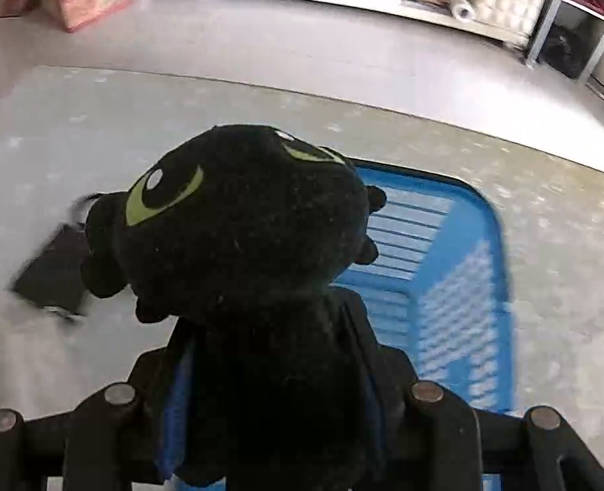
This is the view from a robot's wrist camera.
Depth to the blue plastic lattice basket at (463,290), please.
30.0 cm.

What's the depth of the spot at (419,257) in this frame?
33.4 cm.

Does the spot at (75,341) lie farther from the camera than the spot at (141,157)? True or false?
False.

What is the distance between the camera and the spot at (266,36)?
128.7 cm.

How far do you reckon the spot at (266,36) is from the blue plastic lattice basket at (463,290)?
127.3 cm.

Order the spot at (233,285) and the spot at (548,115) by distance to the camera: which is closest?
The spot at (233,285).

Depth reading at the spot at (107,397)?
7.2 cm.

